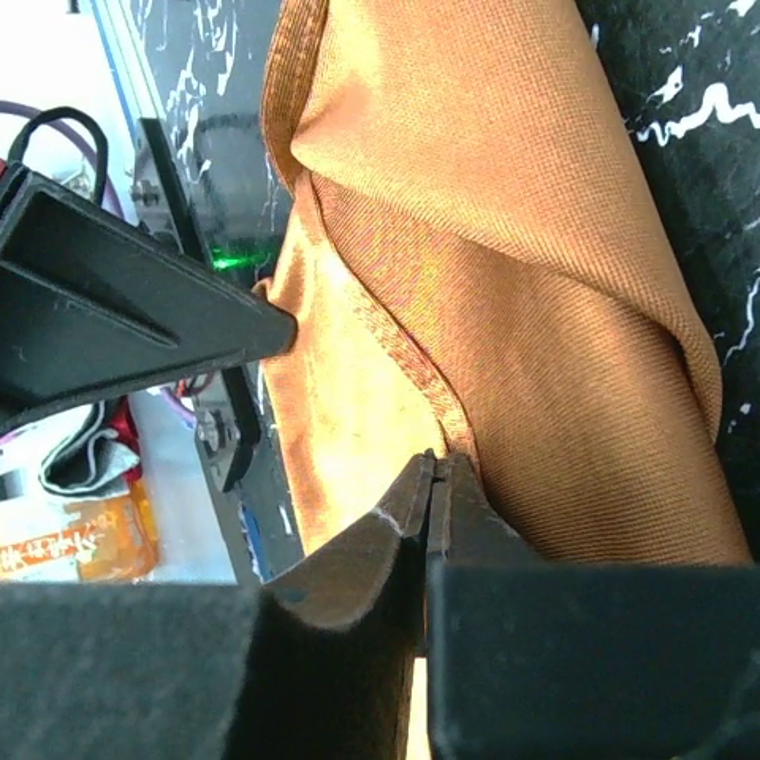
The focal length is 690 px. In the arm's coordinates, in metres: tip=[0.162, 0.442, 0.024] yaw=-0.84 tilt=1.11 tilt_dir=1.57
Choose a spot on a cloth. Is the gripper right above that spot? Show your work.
Cloth: at (504, 344)
Going straight down, the gripper lands at: (469, 459)
Error right in the picture: about 0.023 m
Error up in the picture: about 0.030 m
Picture right, in the arm's axes = (cos(yaw), sin(yaw)) = (cos(-0.84), sin(-0.84)) = (0.667, -0.745)
Picture up, in the arm's axes = (-sin(yaw), cos(yaw)) = (0.745, 0.667)
Move = error right * picture right + error up * picture up = 0.023 * (0.667, -0.745) + 0.030 * (0.745, 0.667) = (0.038, 0.003) m
New position = tip + move = (0.162, 0.442) + (0.038, 0.003) = (0.200, 0.445) m
Distance to move = sqrt(0.038^2 + 0.003^2) = 0.038 m
Lined up (within 0.02 m)? 0.038 >= 0.02, so no
